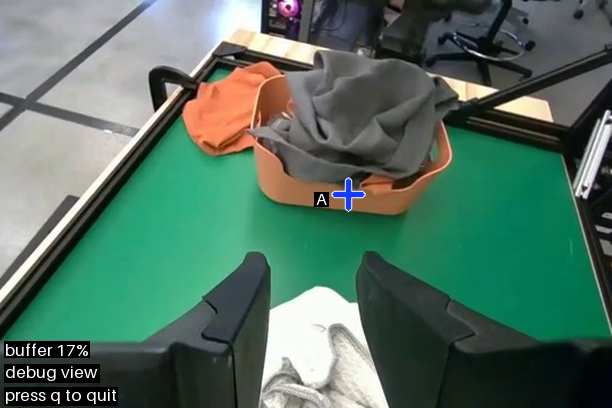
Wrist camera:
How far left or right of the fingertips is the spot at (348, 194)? Right: 0.090 m.
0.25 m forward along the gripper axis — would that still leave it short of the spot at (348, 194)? Yep.
